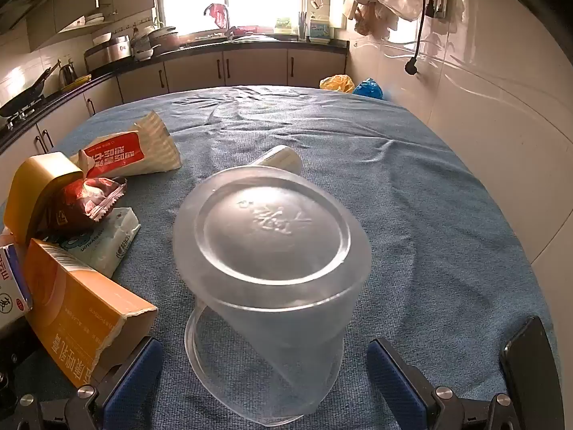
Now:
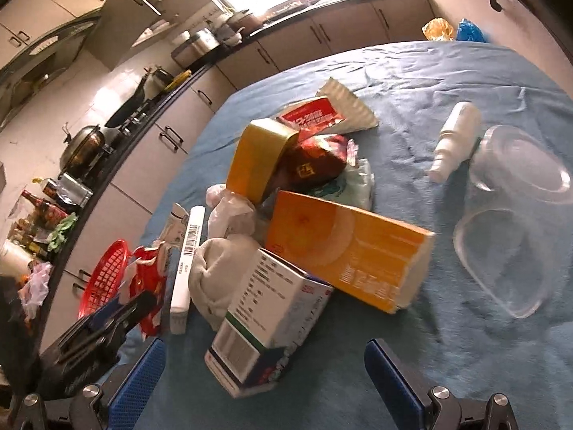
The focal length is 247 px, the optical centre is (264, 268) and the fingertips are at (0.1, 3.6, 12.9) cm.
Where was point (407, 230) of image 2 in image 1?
[106, 307]
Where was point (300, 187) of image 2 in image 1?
[58, 234]
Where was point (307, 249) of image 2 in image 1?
[37, 307]
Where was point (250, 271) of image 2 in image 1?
out of view
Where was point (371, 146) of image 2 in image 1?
[159, 191]
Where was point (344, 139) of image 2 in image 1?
[113, 185]
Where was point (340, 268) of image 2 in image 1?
[52, 335]
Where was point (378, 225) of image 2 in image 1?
[82, 295]
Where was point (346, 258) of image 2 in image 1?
[56, 326]
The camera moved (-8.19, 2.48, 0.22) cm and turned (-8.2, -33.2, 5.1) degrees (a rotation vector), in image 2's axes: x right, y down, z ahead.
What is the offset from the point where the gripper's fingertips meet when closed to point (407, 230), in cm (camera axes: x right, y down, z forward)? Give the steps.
In image 1: (106, 307)
Lens distortion: too large to triangulate
Estimated depth ≈ 11.2 cm
Right of the camera ≈ 7.5 cm
Down from the camera ≈ -2.0 cm
Offset = (right, down, depth) - fingertips = (7.5, -2.0, 11.2) - (0.1, 3.6, 12.9) = (7.4, -5.6, -1.7) cm
Would closing now pinch that exact spot? no
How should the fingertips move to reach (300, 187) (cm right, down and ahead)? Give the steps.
In image 1: (58, 234)
Lens distortion: too large to triangulate
Estimated depth ≈ 17.9 cm
Right of the camera ≈ 2.7 cm
Down from the camera ≈ -6.1 cm
Offset = (right, down, depth) - fingertips = (2.7, -6.1, 17.9) - (0.1, 3.6, 12.9) = (2.6, -9.7, 5.0) cm
Would closing now pinch that exact spot? no
